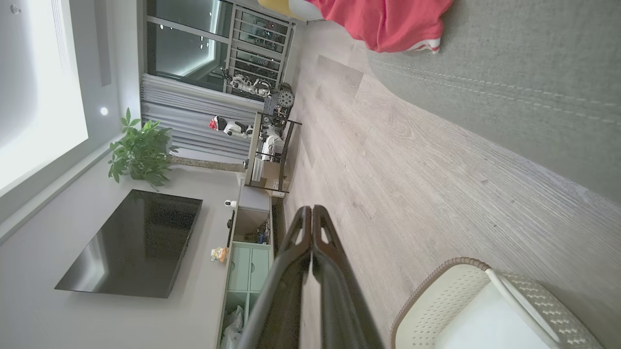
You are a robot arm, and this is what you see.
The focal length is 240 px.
### The spot at (83,335) vs the spot at (531,175): is the first one nearer the camera?
no

### The spot at (161,226) vs the spot at (88,114): is the first one nearer the camera?
yes

### The spot at (317,122) vs the spot at (396,169): is the first one nearer the camera?
no

